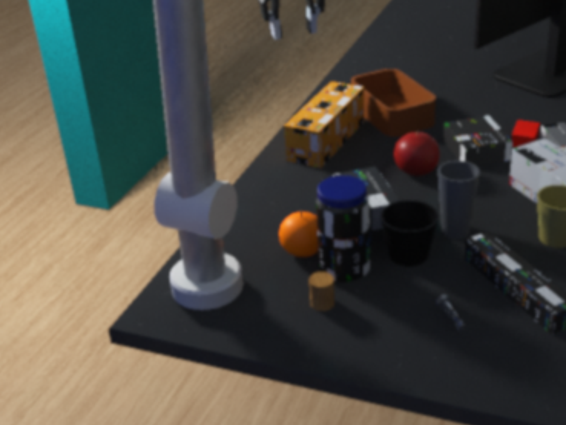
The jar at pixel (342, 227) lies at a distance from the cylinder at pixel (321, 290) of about 0.10 meters.
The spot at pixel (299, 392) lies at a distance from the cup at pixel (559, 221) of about 0.95 meters.
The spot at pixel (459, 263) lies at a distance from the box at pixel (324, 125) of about 0.40 meters.
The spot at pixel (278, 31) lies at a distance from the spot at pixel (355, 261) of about 0.40 meters.
